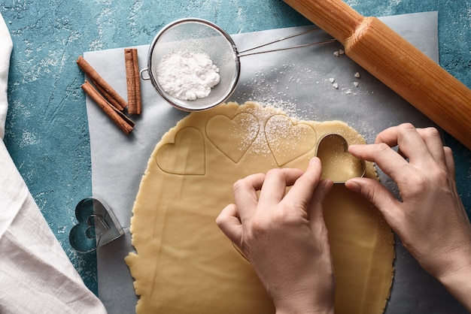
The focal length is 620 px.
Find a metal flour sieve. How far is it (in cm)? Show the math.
Location: (210, 46)
Endpoints: (148, 61), (335, 40)
Apparent size = sqrt((335 - 148)**2 + (61 - 40)**2) = 188 px
Actual size ~ 24.4 cm
Distance = focal length * actual size / apparent size = 620 * 24.4 / 188 = 80.5 cm
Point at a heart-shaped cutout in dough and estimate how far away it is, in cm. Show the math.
Location: (232, 134)
Endpoints: (207, 136), (258, 131)
Apparent size = sqrt((258 - 207)**2 + (136 - 131)**2) = 51 px
Actual size ~ 6.7 cm
Distance = focal length * actual size / apparent size = 620 * 6.7 / 51 = 81.5 cm
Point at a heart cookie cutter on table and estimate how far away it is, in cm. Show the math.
Location: (93, 225)
Endpoints: (81, 252), (104, 202)
Apparent size = sqrt((104 - 81)**2 + (252 - 202)**2) = 55 px
Actual size ~ 7.2 cm
Distance = focal length * actual size / apparent size = 620 * 7.2 / 55 = 81.2 cm
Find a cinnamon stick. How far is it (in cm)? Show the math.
Location: (132, 80)
Endpoints: (130, 48), (135, 113)
Apparent size = sqrt((135 - 130)**2 + (113 - 48)**2) = 65 px
Actual size ~ 8.6 cm
Distance = focal length * actual size / apparent size = 620 * 8.6 / 65 = 82.0 cm
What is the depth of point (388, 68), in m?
0.780
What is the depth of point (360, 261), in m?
0.801
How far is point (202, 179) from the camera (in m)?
0.812
